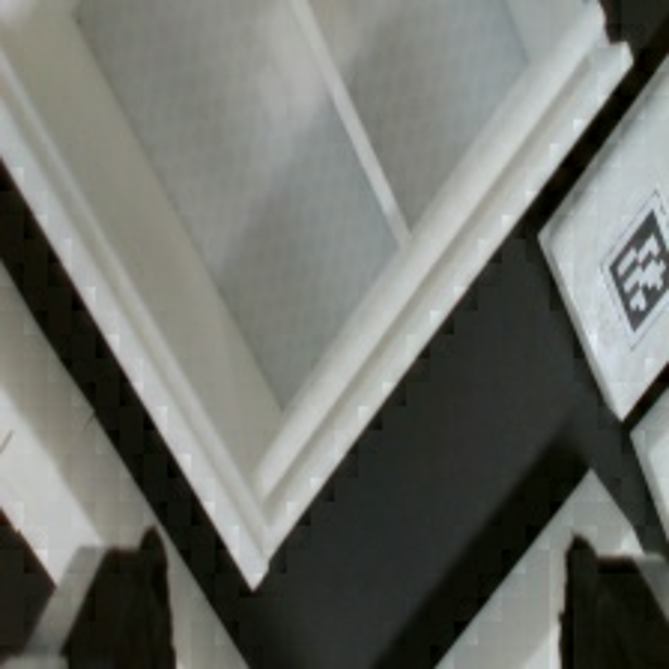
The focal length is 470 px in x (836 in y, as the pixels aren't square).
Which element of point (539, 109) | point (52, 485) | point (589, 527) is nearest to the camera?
point (539, 109)

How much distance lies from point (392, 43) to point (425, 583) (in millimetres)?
132

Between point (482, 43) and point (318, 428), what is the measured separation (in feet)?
0.344

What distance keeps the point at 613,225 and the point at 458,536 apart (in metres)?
0.095

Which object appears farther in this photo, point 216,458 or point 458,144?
point 458,144

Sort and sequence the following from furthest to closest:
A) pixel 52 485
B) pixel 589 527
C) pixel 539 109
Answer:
pixel 589 527, pixel 52 485, pixel 539 109

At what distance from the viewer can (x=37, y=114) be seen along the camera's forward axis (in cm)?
12.8

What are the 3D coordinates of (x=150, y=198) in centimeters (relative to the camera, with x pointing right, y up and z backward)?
(-6.7, 2.6, -16.9)

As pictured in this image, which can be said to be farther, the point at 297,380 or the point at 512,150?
the point at 297,380

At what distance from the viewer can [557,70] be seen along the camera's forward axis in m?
0.129

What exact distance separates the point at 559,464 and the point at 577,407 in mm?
16

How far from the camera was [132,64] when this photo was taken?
0.571ft

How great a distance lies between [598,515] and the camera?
0.193 meters

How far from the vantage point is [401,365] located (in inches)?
5.36

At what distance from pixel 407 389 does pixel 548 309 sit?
61 millimetres

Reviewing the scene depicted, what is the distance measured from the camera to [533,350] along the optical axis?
0.199 meters

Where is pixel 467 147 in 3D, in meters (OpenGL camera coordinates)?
(0.050, 0.040, -0.184)

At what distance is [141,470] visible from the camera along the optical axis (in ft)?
0.650

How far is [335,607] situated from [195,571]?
0.206 ft

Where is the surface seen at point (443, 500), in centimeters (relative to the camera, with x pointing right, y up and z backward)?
(4.6, -4.2, -20.8)

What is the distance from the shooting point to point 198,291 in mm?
172

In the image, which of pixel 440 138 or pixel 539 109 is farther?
pixel 440 138

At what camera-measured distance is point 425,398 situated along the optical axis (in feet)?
0.656
